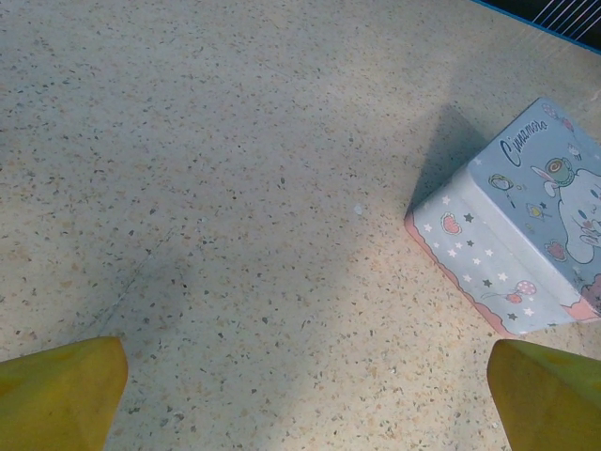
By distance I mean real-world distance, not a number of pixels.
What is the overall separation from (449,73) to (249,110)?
275 millimetres

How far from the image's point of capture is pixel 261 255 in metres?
0.240

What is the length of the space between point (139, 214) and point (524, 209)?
0.247m

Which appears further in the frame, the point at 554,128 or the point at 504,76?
the point at 504,76

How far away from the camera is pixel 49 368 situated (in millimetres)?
73

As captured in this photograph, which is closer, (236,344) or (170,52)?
(236,344)

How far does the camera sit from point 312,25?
0.379 m

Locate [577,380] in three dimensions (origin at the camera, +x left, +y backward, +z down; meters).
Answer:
(-0.052, -0.068, 0.029)

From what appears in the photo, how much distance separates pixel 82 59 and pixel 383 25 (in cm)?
33.0

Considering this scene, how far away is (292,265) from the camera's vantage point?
244 millimetres

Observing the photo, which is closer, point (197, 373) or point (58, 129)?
point (197, 373)

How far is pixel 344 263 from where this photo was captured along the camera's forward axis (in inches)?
10.22

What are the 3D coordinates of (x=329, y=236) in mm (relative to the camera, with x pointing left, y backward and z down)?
(-21, -266, 8)

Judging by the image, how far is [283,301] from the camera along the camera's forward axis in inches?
9.09

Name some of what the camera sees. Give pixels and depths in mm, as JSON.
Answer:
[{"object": "lilac tin", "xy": [526, 244], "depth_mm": 227}]

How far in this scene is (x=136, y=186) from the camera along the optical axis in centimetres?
23.1

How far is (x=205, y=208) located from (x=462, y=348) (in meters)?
0.207

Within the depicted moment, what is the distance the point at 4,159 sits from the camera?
8.26 inches
